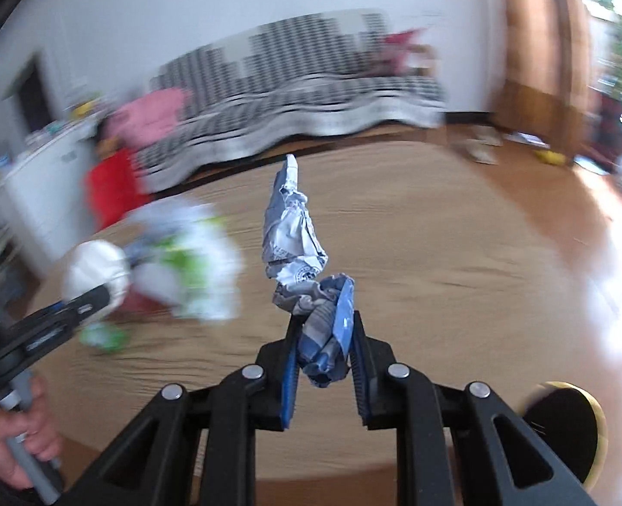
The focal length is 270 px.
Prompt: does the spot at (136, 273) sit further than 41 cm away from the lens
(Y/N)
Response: N

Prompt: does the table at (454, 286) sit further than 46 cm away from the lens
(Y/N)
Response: N

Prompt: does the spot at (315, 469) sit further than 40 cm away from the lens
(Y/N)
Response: N

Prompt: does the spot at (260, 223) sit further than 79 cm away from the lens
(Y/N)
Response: N

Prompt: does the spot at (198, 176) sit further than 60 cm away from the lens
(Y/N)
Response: Y

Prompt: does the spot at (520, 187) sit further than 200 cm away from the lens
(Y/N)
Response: N

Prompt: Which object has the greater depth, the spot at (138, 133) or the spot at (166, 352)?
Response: spot at (138, 133)

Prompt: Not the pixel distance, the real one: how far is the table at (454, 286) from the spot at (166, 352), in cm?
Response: 32.0

